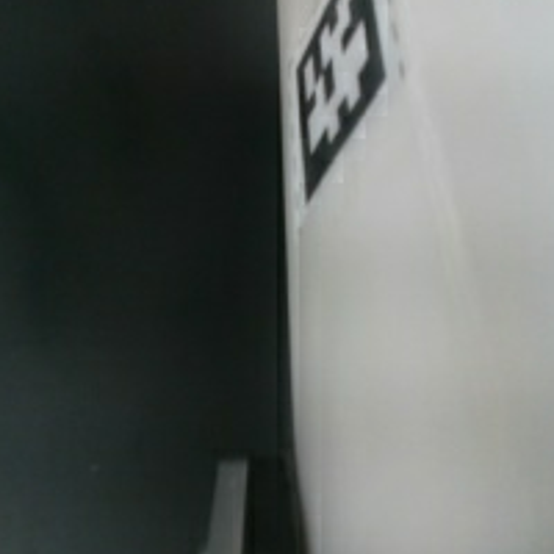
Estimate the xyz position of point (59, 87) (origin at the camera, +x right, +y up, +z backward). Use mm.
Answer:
(-68, 33, -137)

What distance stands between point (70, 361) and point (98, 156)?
0.038m

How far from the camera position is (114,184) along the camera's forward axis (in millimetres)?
143

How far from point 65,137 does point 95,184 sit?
0.039ft

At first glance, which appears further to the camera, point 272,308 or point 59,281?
point 272,308

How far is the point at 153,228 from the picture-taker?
148 millimetres

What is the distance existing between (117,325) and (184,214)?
0.099ft

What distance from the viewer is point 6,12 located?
132 mm

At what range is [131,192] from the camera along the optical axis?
0.145 meters

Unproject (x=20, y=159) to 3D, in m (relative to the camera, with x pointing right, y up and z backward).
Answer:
(-0.079, 0.020, -0.135)

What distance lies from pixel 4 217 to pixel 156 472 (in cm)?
6.6

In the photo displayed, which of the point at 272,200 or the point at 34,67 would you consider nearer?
the point at 34,67

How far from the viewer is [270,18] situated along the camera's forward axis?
15.5cm

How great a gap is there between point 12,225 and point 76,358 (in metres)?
0.030

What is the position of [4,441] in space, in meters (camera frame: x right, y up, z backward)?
(-0.085, -0.029, -0.139)

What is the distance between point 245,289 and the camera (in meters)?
0.158

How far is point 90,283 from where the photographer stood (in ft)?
0.470

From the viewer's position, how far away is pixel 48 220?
0.138m

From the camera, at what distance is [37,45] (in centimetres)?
13.5
